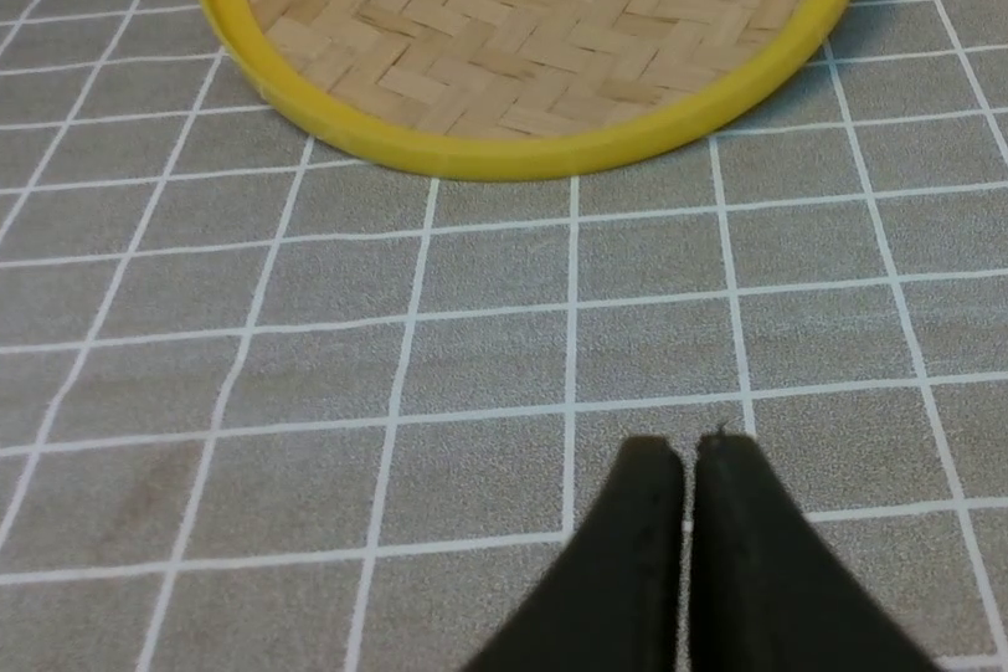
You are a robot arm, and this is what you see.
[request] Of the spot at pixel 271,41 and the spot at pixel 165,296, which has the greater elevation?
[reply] the spot at pixel 271,41
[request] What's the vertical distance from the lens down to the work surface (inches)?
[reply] 9.2 inches
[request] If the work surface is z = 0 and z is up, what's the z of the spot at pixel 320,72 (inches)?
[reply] 0.6 inches
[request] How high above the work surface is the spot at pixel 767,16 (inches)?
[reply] 0.8 inches
